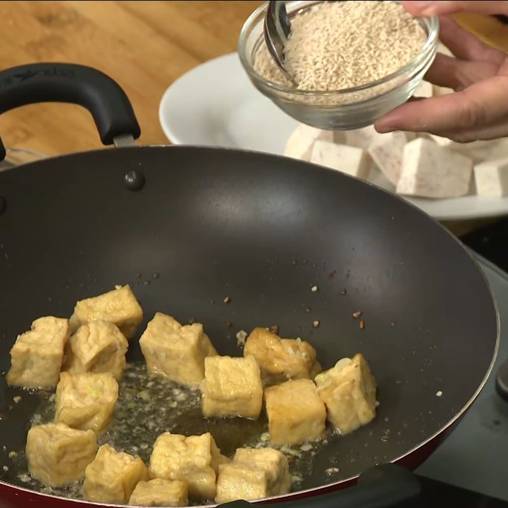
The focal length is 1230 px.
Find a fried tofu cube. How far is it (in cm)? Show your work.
Position in the image: (348, 394)
Opposite edges: (346, 358), (350, 432)
Size in pixels = sqrt((350 - 346)^2 + (432 - 358)^2) = 74 px
True size ≈ 3.3 cm
Depth = focal length * true size / size in pixels = 1230 * 3.3 / 74 = 54.9 cm
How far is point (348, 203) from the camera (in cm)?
61.5
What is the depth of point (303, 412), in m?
0.54
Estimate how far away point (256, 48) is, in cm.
60.7
